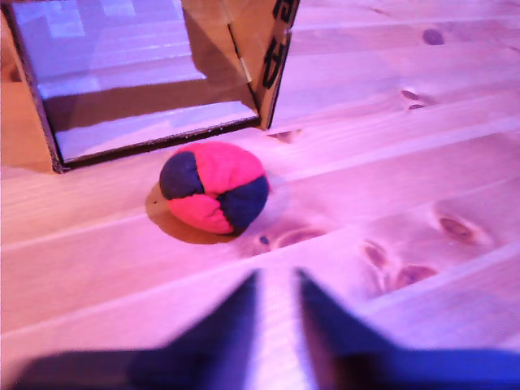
Am I right that the ball is wider than 28 mm? Reply YES or NO.
=> YES
How much distance separates the camera from the ball? Report lengths in millimeters.
=> The camera is 188 mm from the ball.
